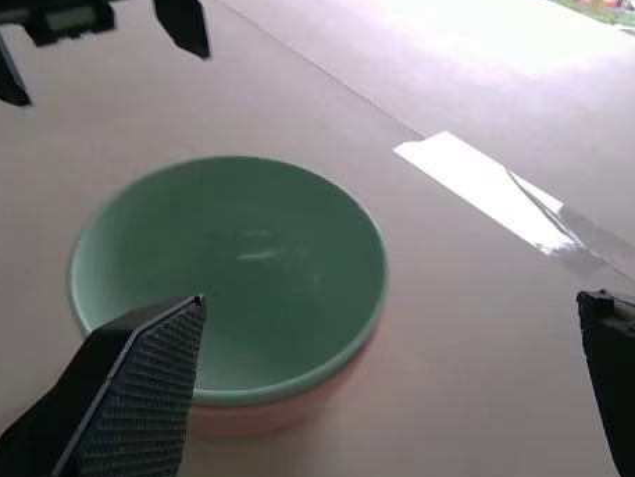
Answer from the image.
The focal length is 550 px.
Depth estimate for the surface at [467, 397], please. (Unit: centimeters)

26 cm

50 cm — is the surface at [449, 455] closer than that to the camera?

yes

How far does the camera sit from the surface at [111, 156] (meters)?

0.38 m

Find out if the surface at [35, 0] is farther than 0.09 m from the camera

yes

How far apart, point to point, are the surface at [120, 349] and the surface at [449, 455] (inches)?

8 in

